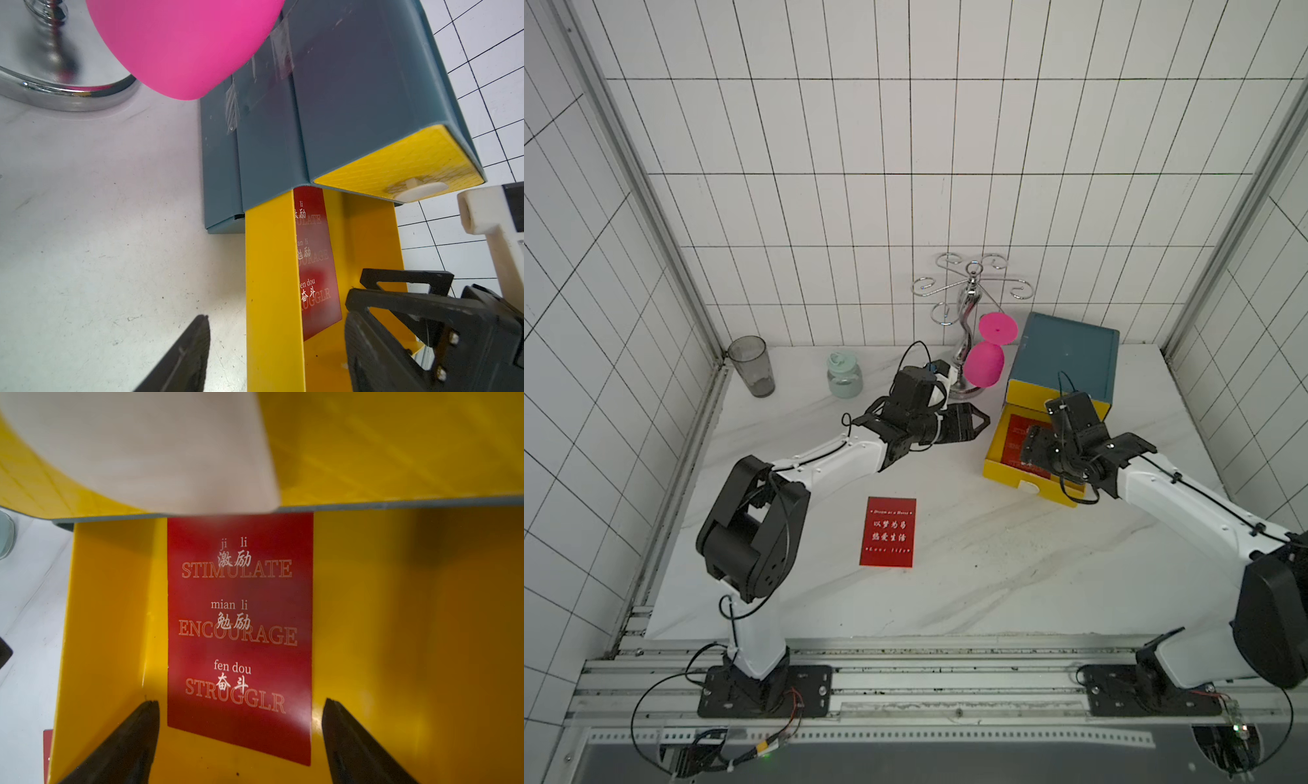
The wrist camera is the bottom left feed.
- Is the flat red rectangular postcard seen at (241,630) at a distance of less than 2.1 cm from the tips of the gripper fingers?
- no
